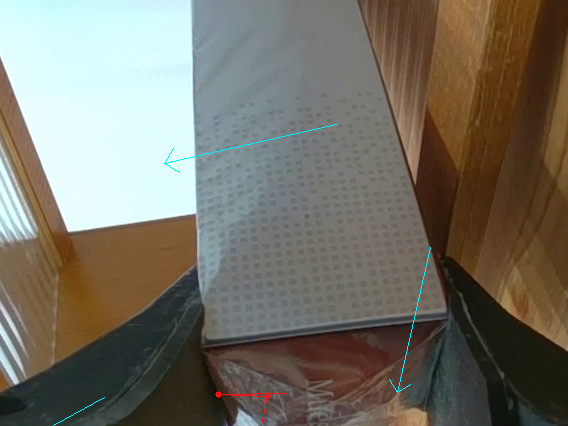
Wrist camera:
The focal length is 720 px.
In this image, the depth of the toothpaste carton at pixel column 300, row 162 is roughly 13.2 cm.
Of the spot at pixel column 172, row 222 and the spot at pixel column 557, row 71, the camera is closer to the spot at pixel column 557, row 71.
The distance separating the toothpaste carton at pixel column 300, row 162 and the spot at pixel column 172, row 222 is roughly 27.1 cm.
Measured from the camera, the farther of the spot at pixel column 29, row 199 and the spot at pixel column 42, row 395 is the spot at pixel column 29, row 199.
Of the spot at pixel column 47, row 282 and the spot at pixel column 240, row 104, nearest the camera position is the spot at pixel column 240, row 104.
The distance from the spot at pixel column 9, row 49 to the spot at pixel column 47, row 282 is 19.7 cm.
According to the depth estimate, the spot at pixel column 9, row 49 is 47.6 cm from the camera.
